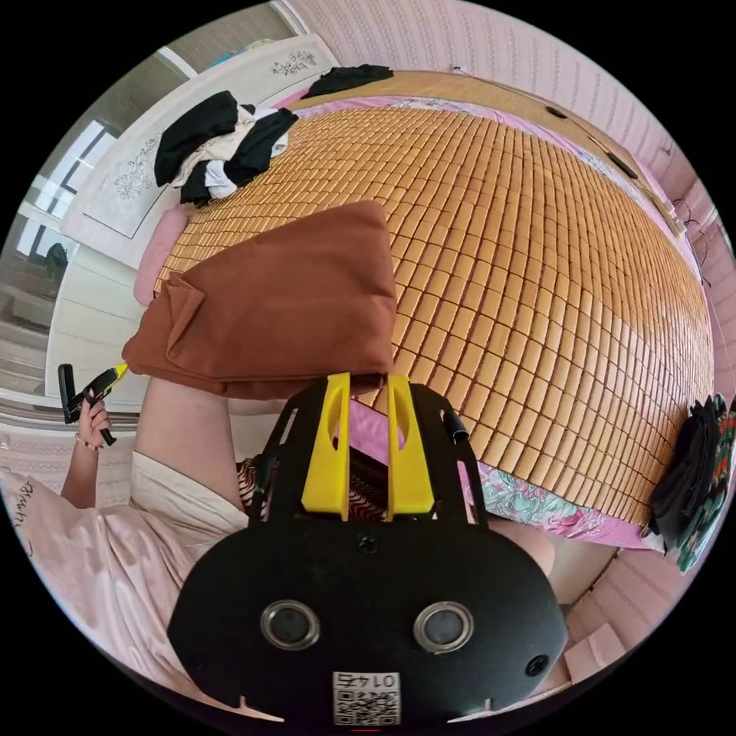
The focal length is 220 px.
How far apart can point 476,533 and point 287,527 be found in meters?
0.050

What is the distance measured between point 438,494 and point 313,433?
0.169 feet

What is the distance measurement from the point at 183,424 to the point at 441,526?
38.7 cm

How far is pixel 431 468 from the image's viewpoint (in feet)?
0.226

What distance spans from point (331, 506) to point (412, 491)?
0.026m

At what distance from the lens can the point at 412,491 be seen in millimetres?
62

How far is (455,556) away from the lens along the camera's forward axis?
0.039 meters

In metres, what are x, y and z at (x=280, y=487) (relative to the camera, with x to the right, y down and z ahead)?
(-0.029, 0.037, 0.062)

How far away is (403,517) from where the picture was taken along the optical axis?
2.25 inches

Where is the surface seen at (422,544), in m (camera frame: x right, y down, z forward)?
(0.013, 0.042, 0.043)

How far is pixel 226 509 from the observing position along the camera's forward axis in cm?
26.7

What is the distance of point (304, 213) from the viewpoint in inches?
13.37

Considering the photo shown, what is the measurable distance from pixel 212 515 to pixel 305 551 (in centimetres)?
35.7

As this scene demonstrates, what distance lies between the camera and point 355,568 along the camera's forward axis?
3.8cm

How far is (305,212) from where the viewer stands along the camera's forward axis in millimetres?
339

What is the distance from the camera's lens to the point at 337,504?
59 millimetres

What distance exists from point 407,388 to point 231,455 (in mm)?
402

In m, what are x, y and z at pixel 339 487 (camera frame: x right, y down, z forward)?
(-0.010, 0.036, 0.064)
